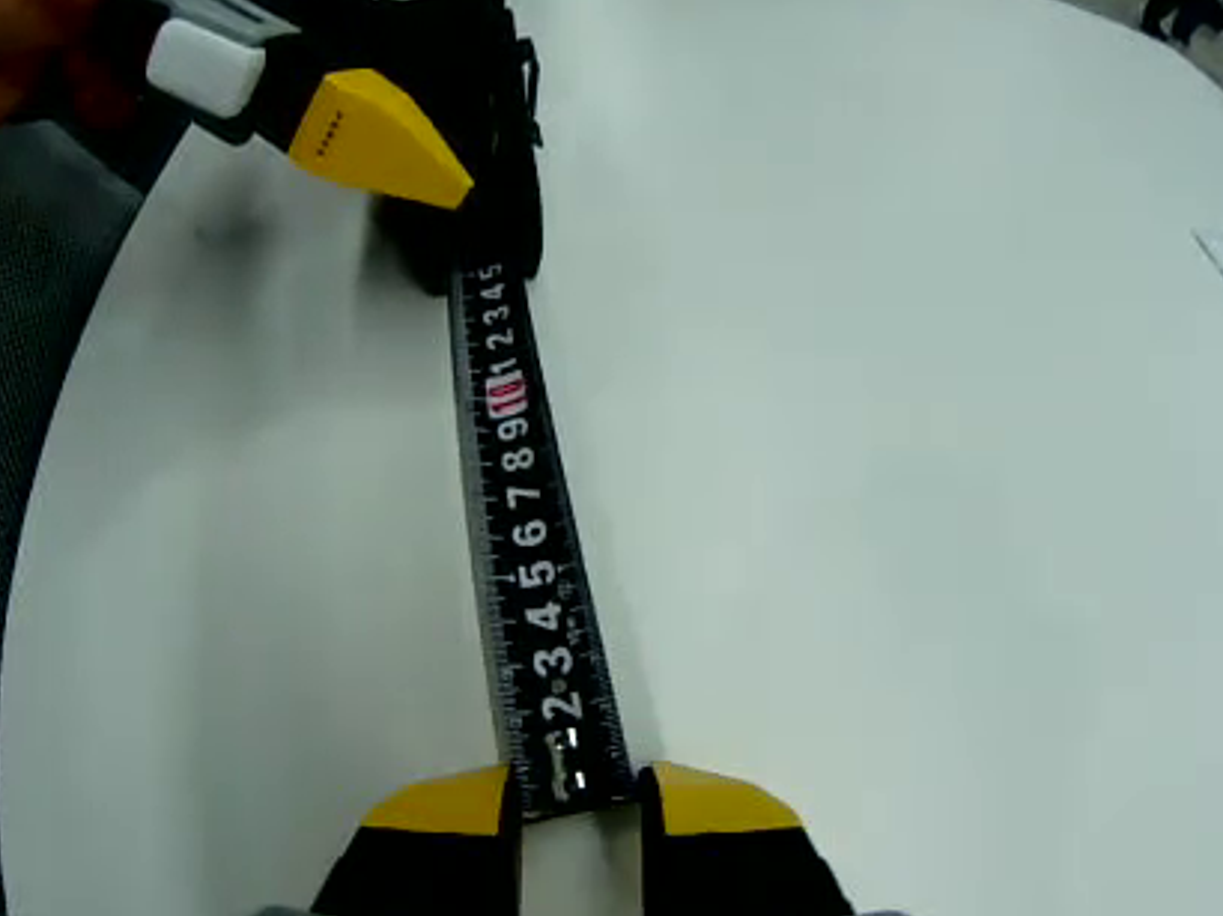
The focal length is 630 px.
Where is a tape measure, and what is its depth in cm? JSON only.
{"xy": [553, 690], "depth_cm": 12.4}
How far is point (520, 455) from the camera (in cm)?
15.4
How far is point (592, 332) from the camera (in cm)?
18.7
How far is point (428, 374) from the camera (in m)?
0.184
